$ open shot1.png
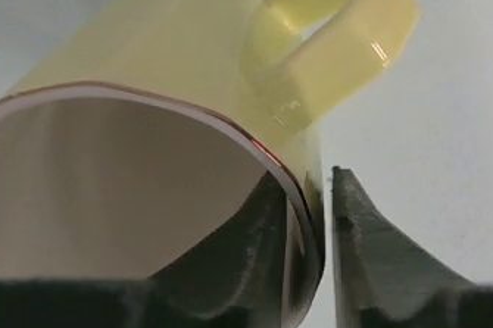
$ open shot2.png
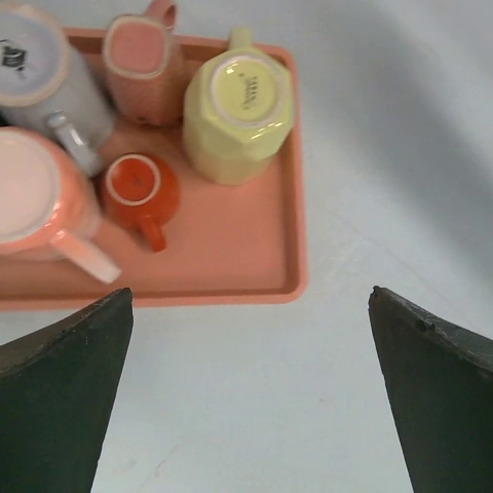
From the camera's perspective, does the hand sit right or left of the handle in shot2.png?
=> right
